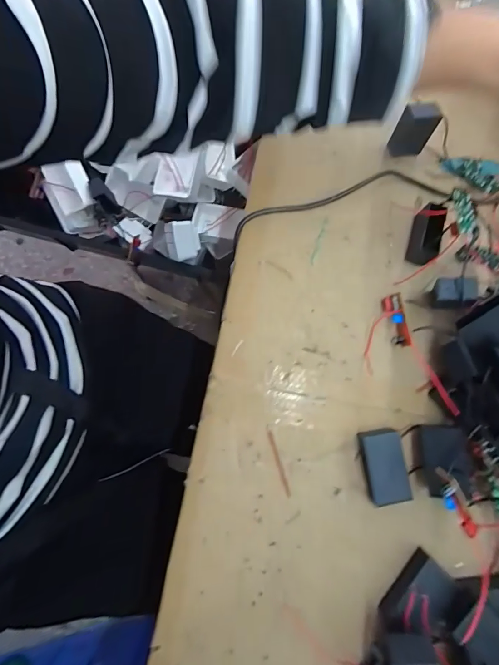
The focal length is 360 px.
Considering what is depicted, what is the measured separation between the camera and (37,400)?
372 mm

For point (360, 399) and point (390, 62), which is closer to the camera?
point (390, 62)

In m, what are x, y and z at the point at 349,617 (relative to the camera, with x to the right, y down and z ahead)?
(0.072, 0.190, 0.277)

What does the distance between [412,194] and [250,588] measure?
1.121ft

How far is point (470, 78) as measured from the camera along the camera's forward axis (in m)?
0.20

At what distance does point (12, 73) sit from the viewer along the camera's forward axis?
0.16m

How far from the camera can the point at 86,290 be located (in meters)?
0.50

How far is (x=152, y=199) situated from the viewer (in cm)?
55.5

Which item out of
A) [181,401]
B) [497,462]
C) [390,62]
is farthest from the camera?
[181,401]

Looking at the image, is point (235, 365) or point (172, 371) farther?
point (172, 371)

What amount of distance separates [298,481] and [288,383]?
7.1 cm

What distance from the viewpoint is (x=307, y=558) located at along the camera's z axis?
283mm

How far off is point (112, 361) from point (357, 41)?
428 millimetres

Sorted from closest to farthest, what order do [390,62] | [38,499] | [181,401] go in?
[390,62]
[38,499]
[181,401]

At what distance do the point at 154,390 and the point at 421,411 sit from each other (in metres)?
0.32

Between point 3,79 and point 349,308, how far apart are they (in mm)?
261

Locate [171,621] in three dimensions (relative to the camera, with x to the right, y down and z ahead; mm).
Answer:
(-49, 188, 283)

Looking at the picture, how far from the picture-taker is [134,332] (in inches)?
19.98

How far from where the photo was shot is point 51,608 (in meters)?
0.46

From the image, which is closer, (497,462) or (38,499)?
(497,462)

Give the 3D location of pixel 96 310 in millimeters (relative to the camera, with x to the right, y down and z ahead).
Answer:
(-196, -37, 499)

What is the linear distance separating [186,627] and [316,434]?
150mm

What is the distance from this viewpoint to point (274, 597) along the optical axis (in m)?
0.28
